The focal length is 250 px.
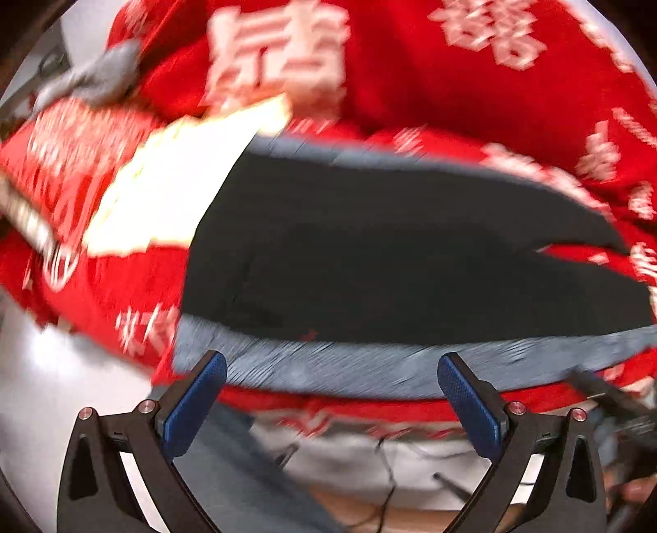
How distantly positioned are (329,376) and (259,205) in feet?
0.753

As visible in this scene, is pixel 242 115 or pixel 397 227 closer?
pixel 397 227

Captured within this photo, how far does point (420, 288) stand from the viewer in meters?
0.281

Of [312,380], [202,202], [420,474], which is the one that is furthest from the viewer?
[420,474]

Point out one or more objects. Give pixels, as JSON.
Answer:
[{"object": "grey-blue patterned band", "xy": [329, 369]}]

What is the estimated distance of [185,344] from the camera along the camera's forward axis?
9.67 inches

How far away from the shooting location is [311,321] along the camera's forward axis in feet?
0.879

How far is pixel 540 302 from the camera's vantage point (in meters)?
0.266

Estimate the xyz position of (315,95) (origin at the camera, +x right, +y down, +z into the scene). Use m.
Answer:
(-0.031, -0.394, 0.437)

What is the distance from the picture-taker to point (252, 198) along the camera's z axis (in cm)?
32.3

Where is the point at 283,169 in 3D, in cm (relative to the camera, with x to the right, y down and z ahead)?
(-7.0, -16.6, 35.3)

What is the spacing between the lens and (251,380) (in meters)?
0.238

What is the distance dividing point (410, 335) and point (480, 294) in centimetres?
11.0

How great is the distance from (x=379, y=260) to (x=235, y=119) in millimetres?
420

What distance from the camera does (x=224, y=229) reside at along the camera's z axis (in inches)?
12.10

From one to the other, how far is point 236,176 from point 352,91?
1.015 ft

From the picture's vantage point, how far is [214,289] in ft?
0.902

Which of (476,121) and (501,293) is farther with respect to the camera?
(476,121)
